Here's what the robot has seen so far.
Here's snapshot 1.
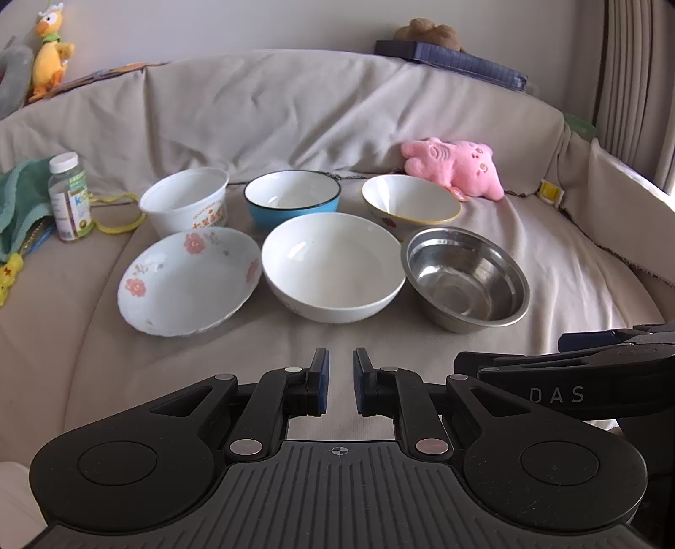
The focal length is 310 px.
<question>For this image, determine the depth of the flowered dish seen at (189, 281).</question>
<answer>379 mm.</answer>
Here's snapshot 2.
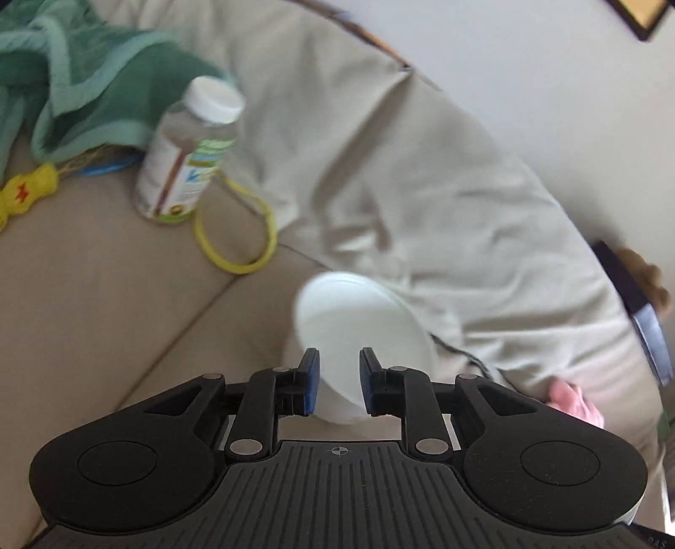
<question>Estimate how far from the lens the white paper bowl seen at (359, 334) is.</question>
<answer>315 mm.</answer>
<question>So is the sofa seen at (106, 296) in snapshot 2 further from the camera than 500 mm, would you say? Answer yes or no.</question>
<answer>No.</answer>
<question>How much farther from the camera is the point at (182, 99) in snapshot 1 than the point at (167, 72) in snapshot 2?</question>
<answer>219 mm.</answer>
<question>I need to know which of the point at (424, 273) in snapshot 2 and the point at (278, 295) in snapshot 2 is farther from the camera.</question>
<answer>The point at (424, 273) in snapshot 2.</answer>
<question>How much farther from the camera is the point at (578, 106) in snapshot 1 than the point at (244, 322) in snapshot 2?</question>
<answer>494 mm.</answer>
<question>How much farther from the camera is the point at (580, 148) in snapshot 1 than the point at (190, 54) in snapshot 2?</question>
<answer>309 mm.</answer>
